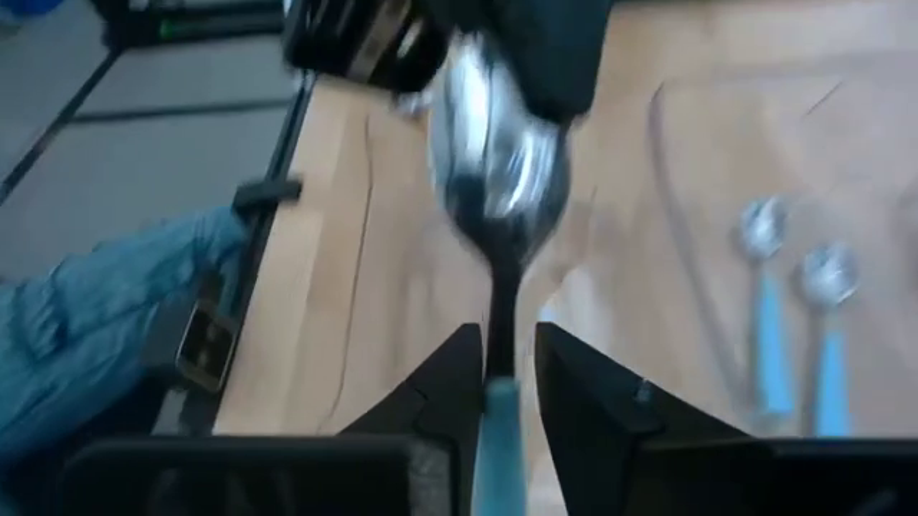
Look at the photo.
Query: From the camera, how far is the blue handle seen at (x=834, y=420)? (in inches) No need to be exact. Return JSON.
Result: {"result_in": 10}
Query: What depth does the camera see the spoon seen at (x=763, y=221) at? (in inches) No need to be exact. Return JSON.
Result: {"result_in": 13}
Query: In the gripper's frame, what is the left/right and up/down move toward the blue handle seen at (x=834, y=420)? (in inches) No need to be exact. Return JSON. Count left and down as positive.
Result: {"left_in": -7, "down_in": 4}
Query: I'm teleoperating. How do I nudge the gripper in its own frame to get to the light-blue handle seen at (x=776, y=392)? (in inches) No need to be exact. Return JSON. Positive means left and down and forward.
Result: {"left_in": -7, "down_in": 4, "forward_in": 5}
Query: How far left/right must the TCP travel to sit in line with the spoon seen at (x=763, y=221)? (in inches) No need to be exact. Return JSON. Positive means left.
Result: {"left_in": -8}
